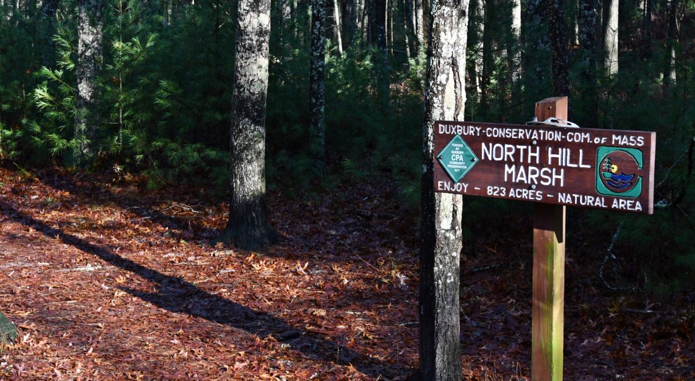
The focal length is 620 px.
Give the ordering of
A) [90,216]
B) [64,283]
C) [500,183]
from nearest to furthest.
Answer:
1. [500,183]
2. [64,283]
3. [90,216]

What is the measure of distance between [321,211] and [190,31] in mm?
4191

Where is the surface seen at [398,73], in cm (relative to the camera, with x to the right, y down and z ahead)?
(83, -189, 1013)

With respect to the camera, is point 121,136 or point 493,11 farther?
point 121,136

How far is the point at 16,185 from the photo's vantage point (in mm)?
13586

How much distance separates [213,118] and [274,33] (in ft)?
6.80

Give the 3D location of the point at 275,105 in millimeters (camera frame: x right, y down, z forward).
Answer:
(-1437, -1685, 12391)

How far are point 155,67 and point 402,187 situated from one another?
6.16 metres

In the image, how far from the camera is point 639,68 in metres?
8.80

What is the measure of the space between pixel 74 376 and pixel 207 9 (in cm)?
804

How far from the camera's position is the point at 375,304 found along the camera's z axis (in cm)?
743

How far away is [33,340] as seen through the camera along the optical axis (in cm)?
592

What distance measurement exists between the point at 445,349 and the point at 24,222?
8927 mm

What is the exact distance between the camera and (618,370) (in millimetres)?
5602

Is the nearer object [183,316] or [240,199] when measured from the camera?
[183,316]

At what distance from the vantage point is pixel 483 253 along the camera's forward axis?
343 inches

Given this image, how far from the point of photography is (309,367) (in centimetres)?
567

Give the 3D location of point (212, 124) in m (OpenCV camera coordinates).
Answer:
(-2.66, -1.31, 12.32)

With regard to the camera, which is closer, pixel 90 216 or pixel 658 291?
pixel 658 291

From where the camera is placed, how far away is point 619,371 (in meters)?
5.57

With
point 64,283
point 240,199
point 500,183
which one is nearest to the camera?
point 500,183

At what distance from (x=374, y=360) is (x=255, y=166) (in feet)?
14.7

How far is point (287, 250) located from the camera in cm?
959
